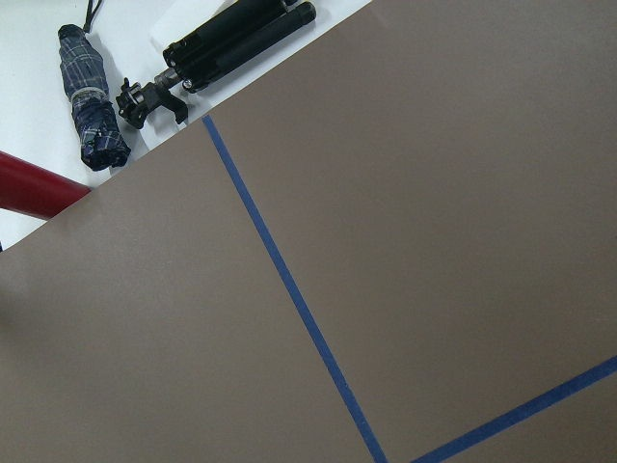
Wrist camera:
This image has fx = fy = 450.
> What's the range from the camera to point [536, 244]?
~378 mm
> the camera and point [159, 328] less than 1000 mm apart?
yes
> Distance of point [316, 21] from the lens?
~581 mm
